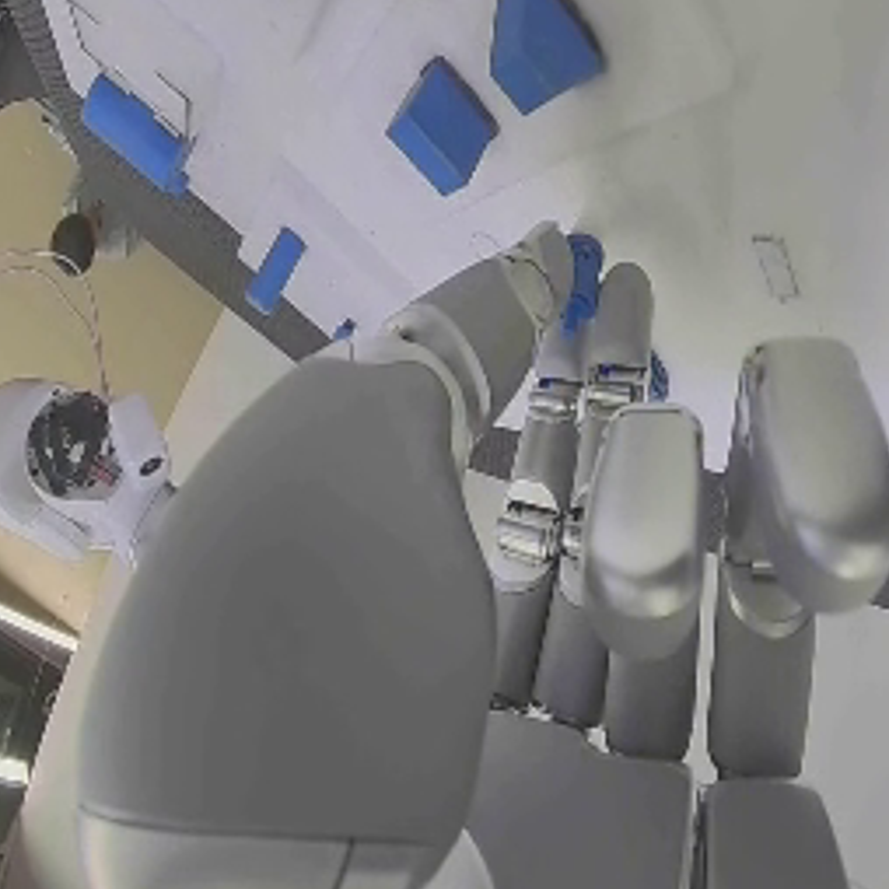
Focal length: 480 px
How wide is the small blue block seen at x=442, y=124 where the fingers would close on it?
2.2 cm.
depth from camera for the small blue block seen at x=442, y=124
10.5 cm.
